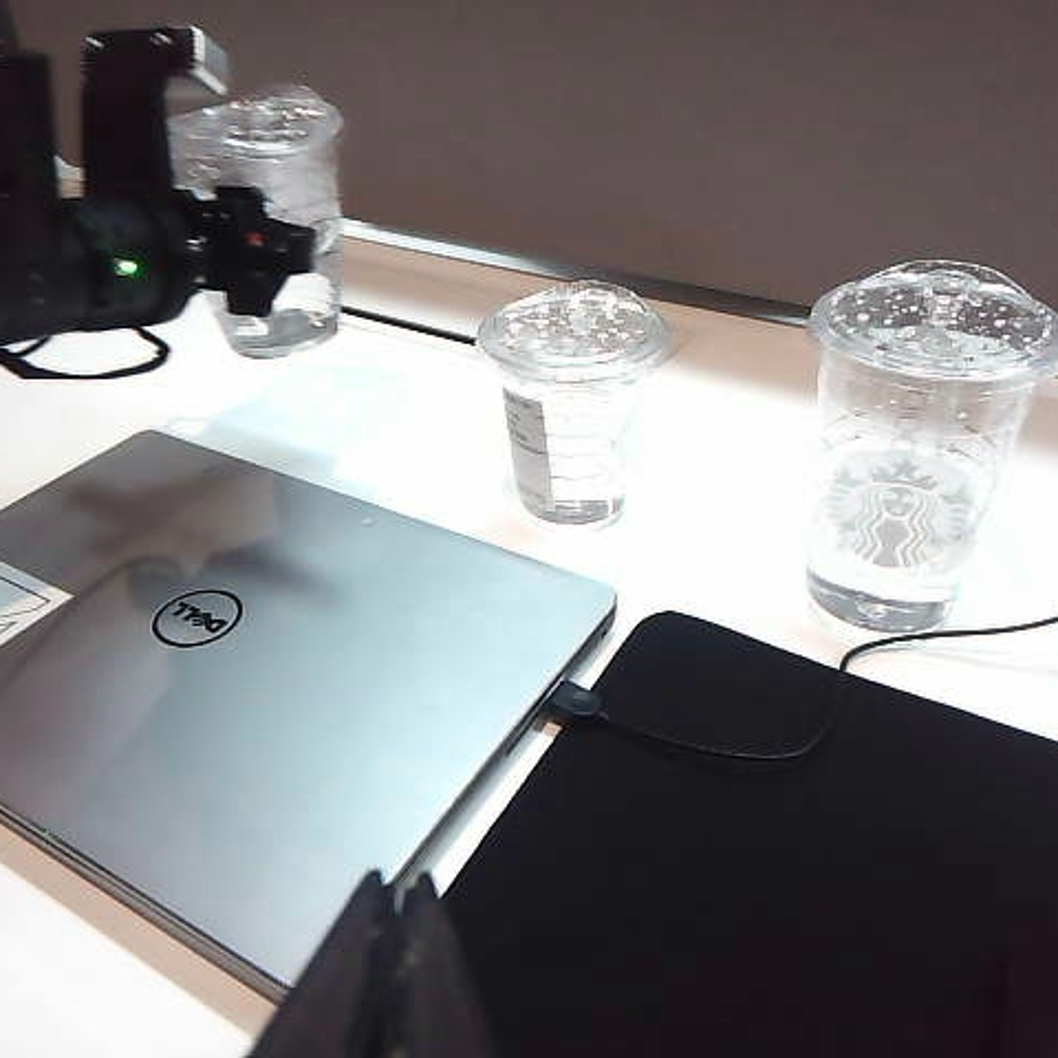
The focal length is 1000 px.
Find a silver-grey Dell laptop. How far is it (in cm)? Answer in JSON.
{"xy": [223, 677], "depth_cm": 43.1}
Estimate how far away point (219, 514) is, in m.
0.533
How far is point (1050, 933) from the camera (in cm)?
33.4
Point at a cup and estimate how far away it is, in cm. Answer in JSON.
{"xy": [937, 347], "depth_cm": 38.7}
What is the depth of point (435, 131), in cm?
82.1
